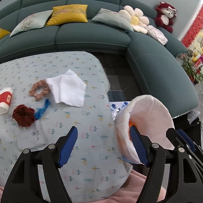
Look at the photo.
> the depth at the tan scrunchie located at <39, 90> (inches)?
11.0 inches
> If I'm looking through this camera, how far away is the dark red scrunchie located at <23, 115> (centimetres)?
21.1 centimetres
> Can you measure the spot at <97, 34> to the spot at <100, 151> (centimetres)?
85.3 centimetres
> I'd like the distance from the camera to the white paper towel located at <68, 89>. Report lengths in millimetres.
286 millimetres
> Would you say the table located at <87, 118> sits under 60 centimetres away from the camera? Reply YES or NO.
YES
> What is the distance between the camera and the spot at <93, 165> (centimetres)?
21.5 centimetres
